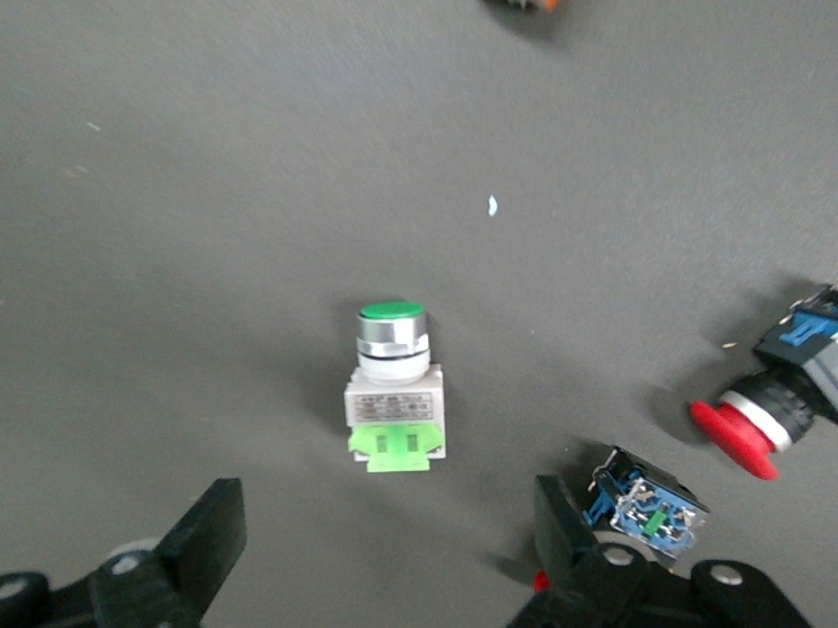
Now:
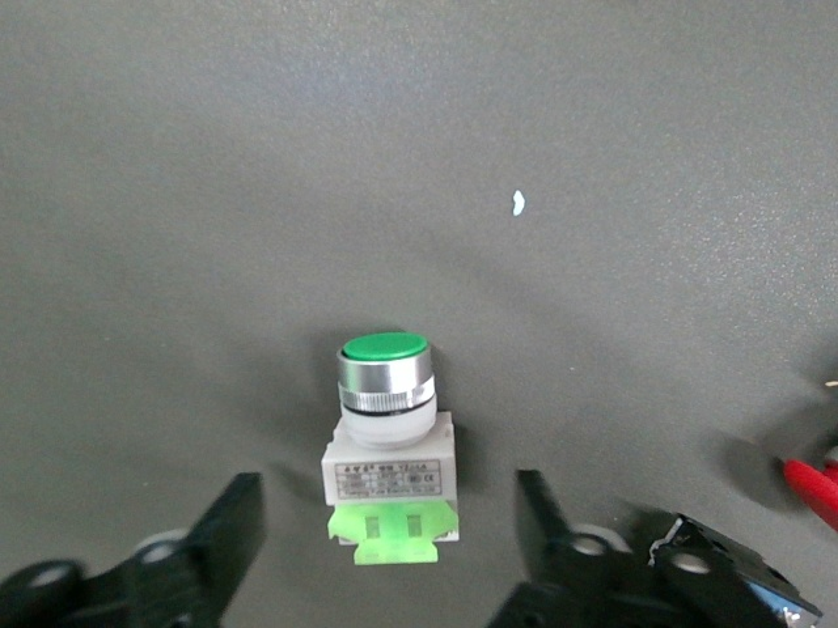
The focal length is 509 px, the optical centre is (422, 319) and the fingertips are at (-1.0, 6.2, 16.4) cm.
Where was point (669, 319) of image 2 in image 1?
[605, 295]
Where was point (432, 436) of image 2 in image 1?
[426, 377]
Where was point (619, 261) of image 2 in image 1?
[568, 250]
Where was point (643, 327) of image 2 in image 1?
[586, 301]
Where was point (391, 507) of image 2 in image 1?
[395, 428]
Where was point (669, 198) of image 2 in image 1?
[605, 204]
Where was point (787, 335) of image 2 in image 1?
[694, 308]
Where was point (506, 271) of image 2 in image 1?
[483, 257]
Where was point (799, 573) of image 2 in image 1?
[704, 491]
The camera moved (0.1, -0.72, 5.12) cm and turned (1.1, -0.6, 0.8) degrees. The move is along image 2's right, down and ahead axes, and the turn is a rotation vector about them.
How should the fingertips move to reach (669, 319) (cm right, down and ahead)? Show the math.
Same point in image 1: (605, 295)
Lens distortion: small
Corrected for the turn = (605, 295) rotated by (-1.1, 0.6, -0.8) degrees = (611, 302)
Shift in x = 611 - 669 = -58 px
Pixels from centre = 611 - 422 = 189 px
Depth = (focal length · move right - pixels from centre · move ahead) / shift = (509 · 0.1 - 189 · 5.12) / (-58) = (50.9 - 967.68) / (-58) = -916.78 / (-58) = 15.8 cm
Right of the camera = (x - centre x) · depth / focal length = (669 - 422) · 15.8 / 509 = 7.7 cm
Down from the camera = (y - centre y) · depth / focal length = (319 - 319) · 15.8 / 509 = 0.0 cm
From the fingertips = (right, down, depth) - fingertips = (7.7, 0.0, 15.8) - (-1.0, 6.2, 16.4) = (8.7, -6.2, -0.6) cm
Would the fingertips close on that exact spot? no
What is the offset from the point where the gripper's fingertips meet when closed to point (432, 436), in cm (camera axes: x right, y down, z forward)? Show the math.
Same point in image 1: (426, 377)
Lens distortion: small
Corrected for the turn = (426, 377) rotated by (-1.1, 0.6, -0.8) degrees = (432, 387)
Shift in y = 387 - 436 = -49 px
Pixels from centre = 387 - 319 = 68 px
Depth = (focal length · move down - pixels from centre · move ahead) / shift = (509 · (-0.72) - 68 · 5.12) / (-49) = (-366.48 - 348.16) / (-49) = -714.64 / (-49) = 14.6 cm
Right of the camera = (x - centre x) · depth / focal length = (432 - 422) · 14.6 / 509 = 0.3 cm
Down from the camera = (y - centre y) · depth / focal length = (436 - 319) · 14.6 / 509 = 3.4 cm
From the fingertips = (right, down, depth) - fingertips = (0.3, 3.4, 14.6) - (-1.0, 6.2, 16.4) = (1.3, -2.8, -1.8) cm
Would the fingertips close on that exact spot? no
